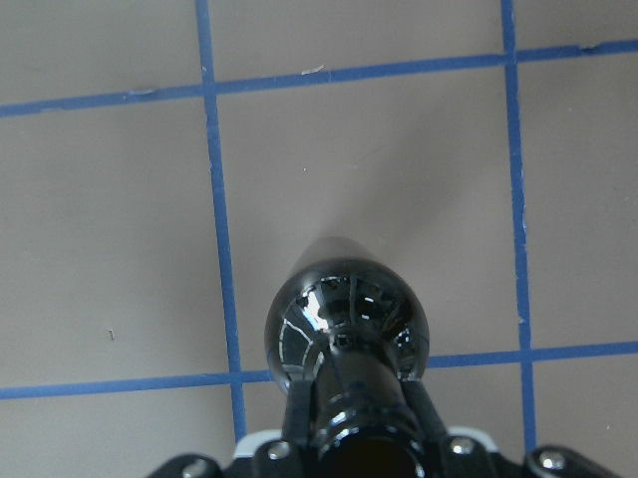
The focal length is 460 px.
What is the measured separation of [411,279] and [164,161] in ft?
0.734

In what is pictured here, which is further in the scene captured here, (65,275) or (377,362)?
(65,275)

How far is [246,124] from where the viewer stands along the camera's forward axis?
37.4 cm

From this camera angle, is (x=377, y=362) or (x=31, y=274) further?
(x=31, y=274)

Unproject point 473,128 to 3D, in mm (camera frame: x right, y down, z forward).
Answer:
(118, -85, 367)

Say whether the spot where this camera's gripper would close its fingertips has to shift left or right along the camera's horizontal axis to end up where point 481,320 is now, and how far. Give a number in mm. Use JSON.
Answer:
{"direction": "right", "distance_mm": 117}

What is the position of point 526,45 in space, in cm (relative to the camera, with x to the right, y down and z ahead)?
(15.9, -15.0, 36.1)

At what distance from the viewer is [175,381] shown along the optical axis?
0.390 meters

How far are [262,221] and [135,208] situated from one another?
10.7 cm

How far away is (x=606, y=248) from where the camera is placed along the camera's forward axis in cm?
36.8

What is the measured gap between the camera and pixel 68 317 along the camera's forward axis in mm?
390

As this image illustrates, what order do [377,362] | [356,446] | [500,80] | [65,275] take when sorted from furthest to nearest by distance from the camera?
[65,275]
[500,80]
[377,362]
[356,446]

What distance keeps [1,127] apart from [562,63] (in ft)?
1.508

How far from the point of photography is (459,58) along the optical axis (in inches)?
14.32

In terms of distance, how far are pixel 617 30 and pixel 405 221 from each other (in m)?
0.222

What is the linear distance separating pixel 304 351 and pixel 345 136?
8.70 inches

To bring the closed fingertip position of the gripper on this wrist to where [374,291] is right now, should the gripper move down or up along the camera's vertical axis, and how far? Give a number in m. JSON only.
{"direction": "up", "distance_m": 0.036}

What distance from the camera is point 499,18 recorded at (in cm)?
36.0

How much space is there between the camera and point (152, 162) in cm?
37.9

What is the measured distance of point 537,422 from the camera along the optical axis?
0.379 meters

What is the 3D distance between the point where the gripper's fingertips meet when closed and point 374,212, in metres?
0.230

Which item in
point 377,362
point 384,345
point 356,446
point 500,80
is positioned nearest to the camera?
point 356,446

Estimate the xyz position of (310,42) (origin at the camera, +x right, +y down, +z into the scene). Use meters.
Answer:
(-0.011, -0.155, 0.368)

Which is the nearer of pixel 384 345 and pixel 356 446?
pixel 356 446

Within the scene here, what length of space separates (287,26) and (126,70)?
136 millimetres

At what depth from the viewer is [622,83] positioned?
360mm

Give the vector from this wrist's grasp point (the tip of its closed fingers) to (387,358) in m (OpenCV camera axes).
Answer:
(0.012, -0.016, 0.006)
